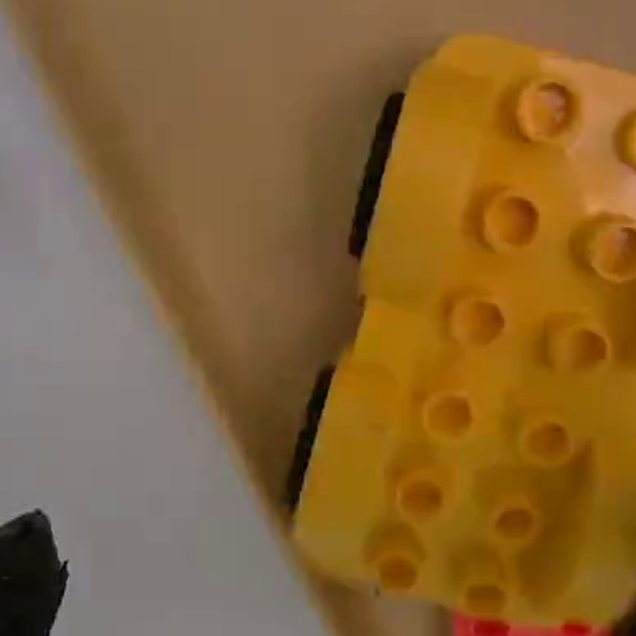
(1) How far do the arm's fingertips sit from the tray seen at 208,9 (m)? Reply in plain English.
Solution: From the end effector fingertips to the tray seen at 208,9 it is 0.099 metres.
